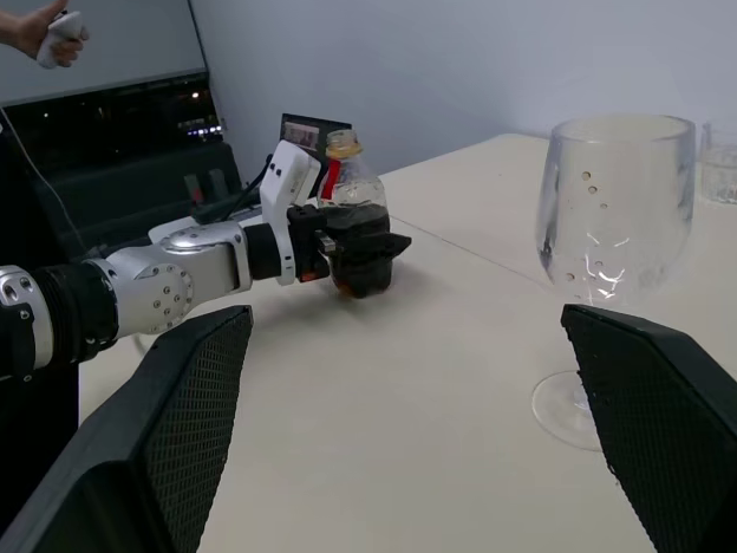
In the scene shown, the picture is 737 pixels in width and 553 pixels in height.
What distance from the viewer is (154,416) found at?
60mm

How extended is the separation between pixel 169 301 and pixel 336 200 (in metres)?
0.156

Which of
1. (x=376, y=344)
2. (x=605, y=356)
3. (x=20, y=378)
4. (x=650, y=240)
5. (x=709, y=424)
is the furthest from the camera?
(x=376, y=344)

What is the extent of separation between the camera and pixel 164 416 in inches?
2.40

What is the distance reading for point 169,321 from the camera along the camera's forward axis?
0.345m

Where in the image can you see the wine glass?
(615, 216)

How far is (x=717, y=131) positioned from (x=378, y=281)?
1.349ft

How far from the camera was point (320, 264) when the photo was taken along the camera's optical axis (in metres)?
0.405

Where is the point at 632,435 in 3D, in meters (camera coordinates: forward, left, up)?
(0.078, -0.044, -0.027)

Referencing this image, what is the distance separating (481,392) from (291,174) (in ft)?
0.682

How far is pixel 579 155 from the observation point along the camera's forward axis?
19.6 centimetres

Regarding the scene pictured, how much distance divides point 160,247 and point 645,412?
0.347 meters

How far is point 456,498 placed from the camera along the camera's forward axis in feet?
0.838

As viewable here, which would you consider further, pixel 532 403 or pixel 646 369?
pixel 532 403

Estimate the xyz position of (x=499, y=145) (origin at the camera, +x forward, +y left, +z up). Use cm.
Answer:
(81.3, -22.9, 22.9)

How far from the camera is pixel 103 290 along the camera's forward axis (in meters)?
0.307

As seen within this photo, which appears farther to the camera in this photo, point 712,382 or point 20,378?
point 20,378

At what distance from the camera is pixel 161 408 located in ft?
0.201
